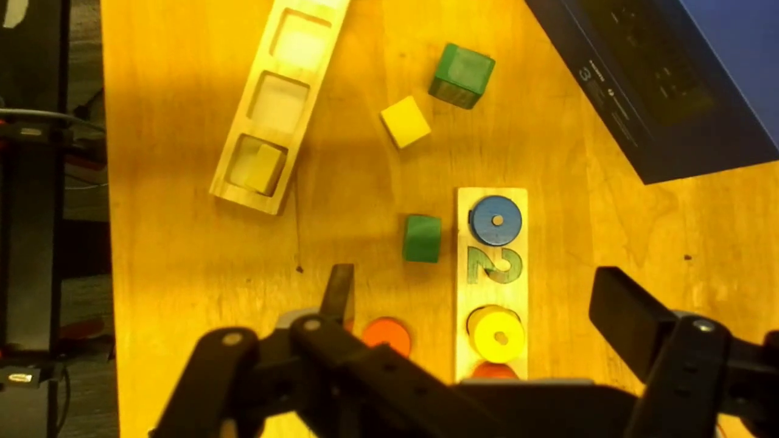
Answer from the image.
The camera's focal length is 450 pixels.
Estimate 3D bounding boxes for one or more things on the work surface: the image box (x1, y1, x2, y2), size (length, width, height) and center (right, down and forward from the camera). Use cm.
1. green wooden block: [428, 43, 495, 109], [3.5, 3.2, 4.0], [5.0, -10.0, 32.4] cm
2. green wooden block: [403, 215, 441, 263], [3.2, 2.6, 2.5], [2.3, 1.5, 33.1] cm

